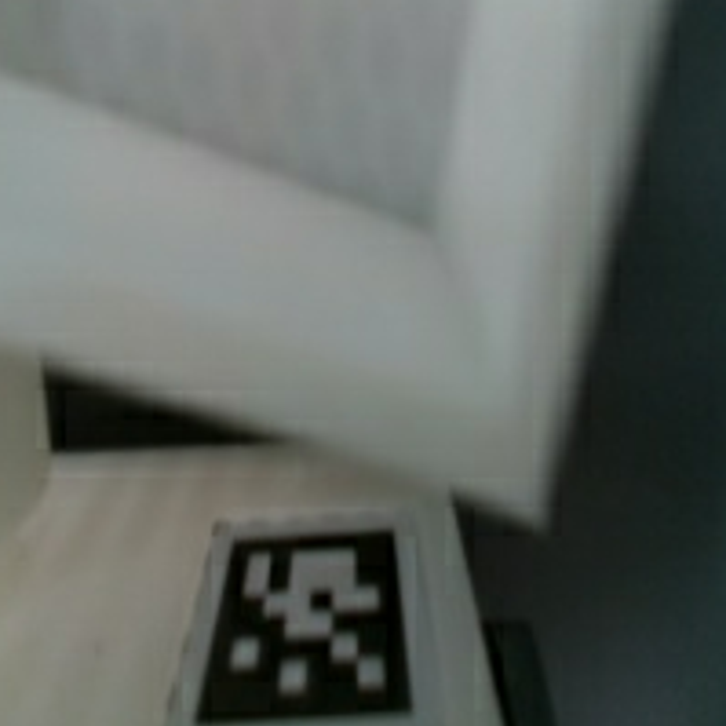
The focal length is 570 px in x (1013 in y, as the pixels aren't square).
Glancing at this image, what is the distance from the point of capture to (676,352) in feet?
0.290

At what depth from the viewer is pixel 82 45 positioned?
0.068 meters

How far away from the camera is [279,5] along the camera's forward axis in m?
0.068

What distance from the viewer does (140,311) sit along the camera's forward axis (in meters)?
0.039

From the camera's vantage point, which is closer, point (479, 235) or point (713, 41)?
point (479, 235)

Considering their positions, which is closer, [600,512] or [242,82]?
[242,82]

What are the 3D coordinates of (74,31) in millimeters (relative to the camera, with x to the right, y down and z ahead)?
(-34, -22, 68)

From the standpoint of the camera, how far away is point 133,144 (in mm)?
63

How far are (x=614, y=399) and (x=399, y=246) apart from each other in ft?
0.147

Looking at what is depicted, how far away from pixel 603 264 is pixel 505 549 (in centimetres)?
2.9

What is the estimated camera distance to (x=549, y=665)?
0.098 metres

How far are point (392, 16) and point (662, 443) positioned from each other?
0.058 m

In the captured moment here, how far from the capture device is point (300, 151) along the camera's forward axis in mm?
72

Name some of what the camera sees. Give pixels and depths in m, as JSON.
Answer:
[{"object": "blurred white wall", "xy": [279, 209], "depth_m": 0.060}]

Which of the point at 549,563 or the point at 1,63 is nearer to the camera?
the point at 1,63

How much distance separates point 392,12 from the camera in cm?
6.9

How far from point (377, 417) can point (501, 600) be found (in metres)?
0.062

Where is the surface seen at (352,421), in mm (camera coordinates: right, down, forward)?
(-1, 2, 41)
